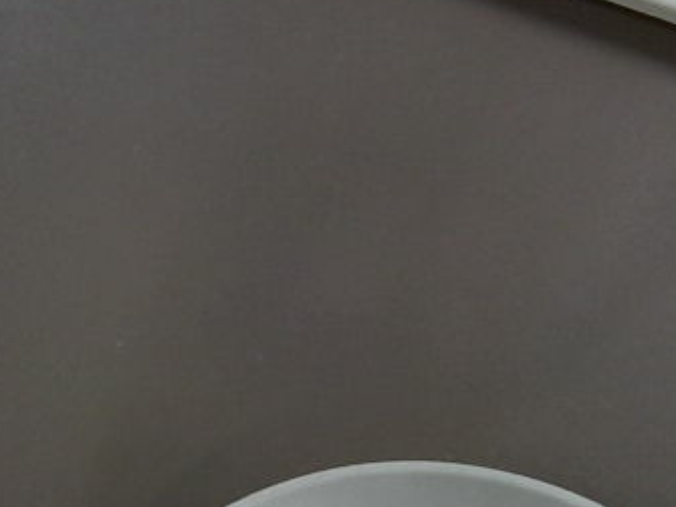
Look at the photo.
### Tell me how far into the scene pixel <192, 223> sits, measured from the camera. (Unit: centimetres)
Depth: 28.5 centimetres.

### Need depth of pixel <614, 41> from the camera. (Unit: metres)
0.299 metres.

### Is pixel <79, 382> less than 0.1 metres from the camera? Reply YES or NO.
NO

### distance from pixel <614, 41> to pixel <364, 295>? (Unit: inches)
Roughly 4.5 inches in a straight line.

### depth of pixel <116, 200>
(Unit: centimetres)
Depth: 29.1 centimetres.

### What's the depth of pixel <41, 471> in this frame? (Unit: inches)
I'd estimate 10.0 inches.

